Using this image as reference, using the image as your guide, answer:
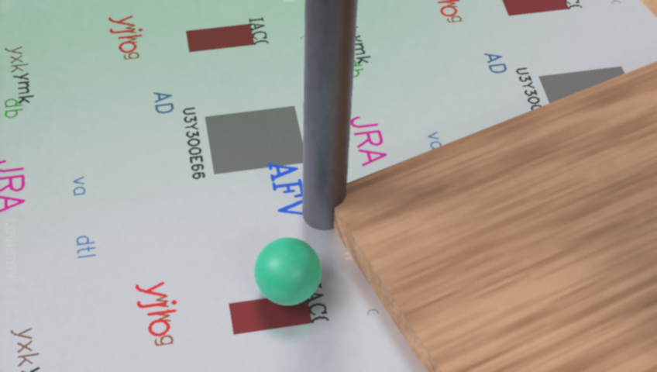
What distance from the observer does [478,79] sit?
1.974ft

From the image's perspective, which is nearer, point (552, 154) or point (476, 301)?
point (476, 301)

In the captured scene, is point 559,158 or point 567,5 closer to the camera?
point 559,158

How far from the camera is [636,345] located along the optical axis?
48.6 centimetres

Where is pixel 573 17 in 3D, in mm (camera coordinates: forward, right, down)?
(633, 134, -92)

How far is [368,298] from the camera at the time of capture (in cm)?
51.6

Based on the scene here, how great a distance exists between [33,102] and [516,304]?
262 mm

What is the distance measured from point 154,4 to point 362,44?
0.380 feet

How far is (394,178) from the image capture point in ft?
1.767

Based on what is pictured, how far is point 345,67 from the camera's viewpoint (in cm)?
45.8

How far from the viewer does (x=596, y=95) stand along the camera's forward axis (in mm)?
575

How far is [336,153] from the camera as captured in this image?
0.497 meters

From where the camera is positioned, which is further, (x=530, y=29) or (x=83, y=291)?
(x=530, y=29)

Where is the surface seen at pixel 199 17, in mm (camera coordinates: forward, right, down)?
(625, -70, -91)

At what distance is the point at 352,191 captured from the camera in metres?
0.533

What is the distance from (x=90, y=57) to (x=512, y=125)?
0.724ft

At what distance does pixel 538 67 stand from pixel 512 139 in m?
0.069
